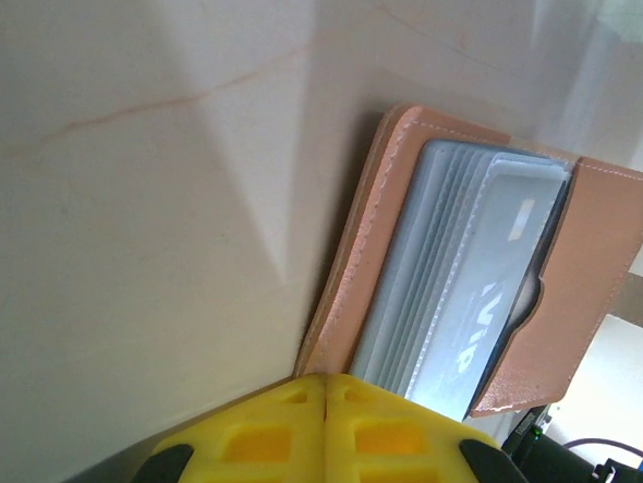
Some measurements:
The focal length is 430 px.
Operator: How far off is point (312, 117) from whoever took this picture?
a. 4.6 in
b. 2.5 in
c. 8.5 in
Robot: b.
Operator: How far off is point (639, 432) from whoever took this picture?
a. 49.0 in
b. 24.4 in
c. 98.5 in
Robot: b.
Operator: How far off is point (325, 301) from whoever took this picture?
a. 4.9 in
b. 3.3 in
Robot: b.
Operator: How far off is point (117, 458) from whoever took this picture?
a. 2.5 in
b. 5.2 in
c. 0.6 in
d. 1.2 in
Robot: a.
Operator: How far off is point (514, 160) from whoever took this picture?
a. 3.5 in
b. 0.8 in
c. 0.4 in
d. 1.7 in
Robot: a.
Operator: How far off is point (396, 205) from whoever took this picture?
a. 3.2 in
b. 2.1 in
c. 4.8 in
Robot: a.
